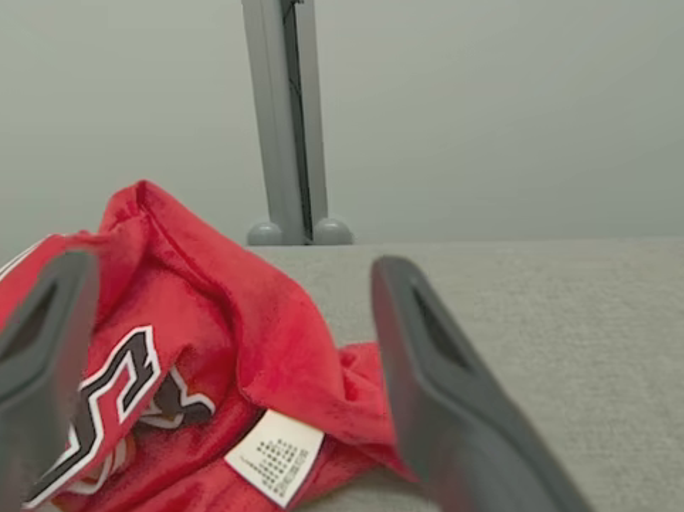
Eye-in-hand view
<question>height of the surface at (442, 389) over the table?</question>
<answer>Its height is 0.144m.</answer>
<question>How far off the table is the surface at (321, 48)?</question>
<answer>It's 0.068m up.</answer>
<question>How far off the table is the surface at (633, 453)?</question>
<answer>It's 0.000m up.</answer>
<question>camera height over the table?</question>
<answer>The camera is at 0.197m.</answer>
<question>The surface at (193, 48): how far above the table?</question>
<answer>It's 0.079m up.</answer>
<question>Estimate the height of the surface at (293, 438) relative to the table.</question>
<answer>It's 0.030m up.</answer>
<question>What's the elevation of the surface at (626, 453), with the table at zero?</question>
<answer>It's 0.000m up.</answer>
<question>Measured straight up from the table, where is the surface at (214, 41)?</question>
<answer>Its height is 0.084m.</answer>
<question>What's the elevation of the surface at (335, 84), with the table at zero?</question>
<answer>It's 0.034m up.</answer>
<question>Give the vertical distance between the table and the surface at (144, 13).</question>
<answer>It's 0.116m up.</answer>
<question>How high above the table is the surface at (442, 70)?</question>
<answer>Its height is 0.041m.</answer>
